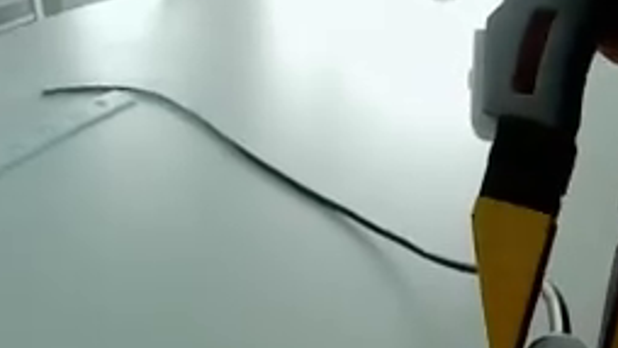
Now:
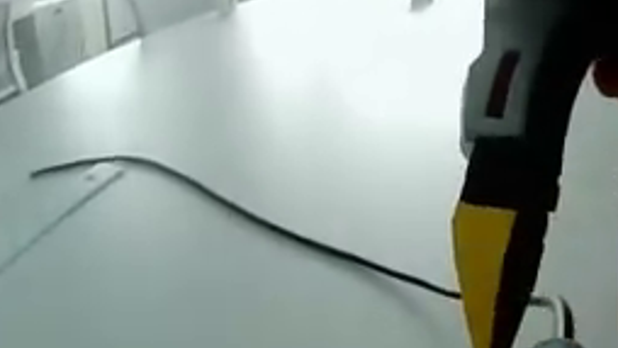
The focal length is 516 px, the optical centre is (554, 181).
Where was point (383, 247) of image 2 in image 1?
[380, 206]
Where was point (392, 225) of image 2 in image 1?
[392, 188]
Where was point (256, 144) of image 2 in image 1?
[269, 97]
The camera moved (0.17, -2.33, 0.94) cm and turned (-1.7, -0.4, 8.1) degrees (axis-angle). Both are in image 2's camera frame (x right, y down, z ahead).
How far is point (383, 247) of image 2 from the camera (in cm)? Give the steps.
In image 1: (380, 206)
Lens distortion: too large to triangulate
Depth ≈ 38.0 cm
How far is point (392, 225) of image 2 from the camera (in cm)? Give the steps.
In image 1: (392, 188)
Lens distortion: small
Without the rotation = (392, 188) rotated by (1.7, 0.4, -8.1) degrees = (398, 195)
Shift in y = 195 - 225 = -30 px
Pixels from centre = 195 - 181 = 14 px
Depth = (focal length × move down - pixels from centre × move ahead) / shift = (516 × (-2.33) - 14 × 0.94) / (-30) = (-1202.28 - 13.16) / (-30) = -1215.44 / (-30) = 40.5 cm
